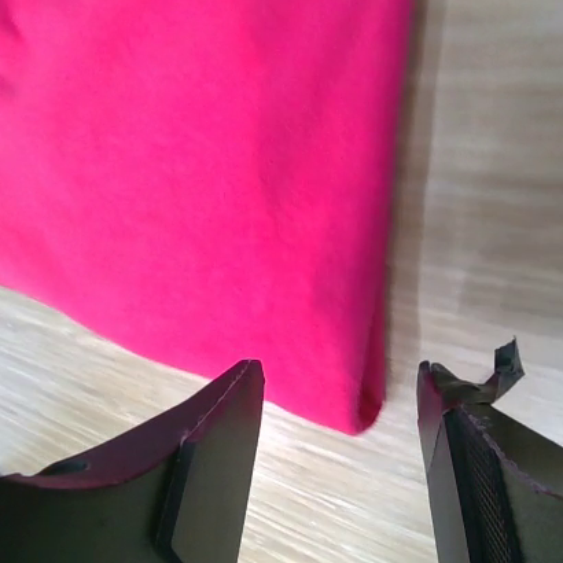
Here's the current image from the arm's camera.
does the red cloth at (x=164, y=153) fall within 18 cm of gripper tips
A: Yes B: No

A: Yes

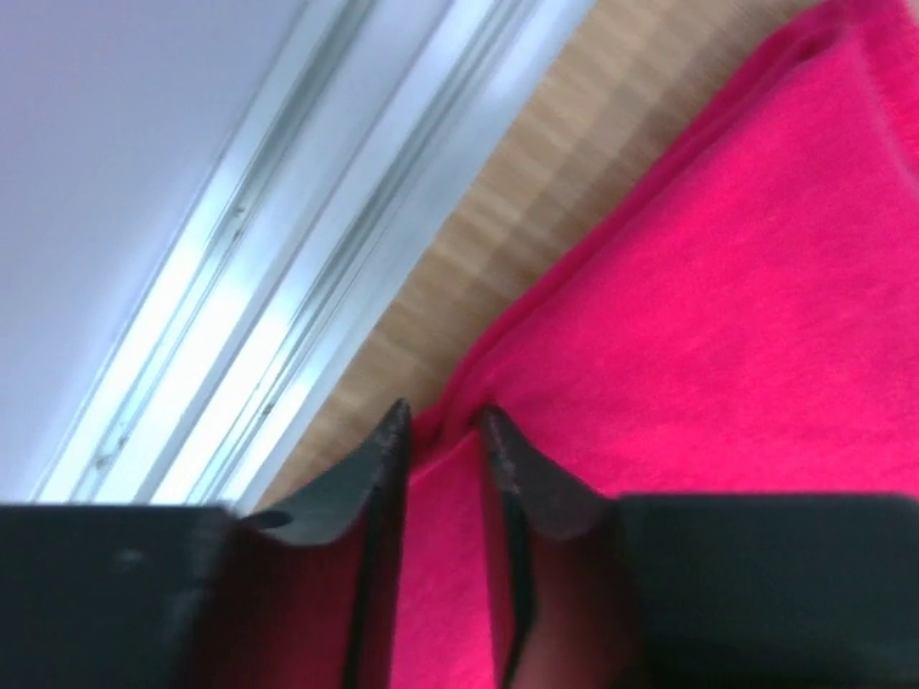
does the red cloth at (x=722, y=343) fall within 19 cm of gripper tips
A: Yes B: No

A: Yes

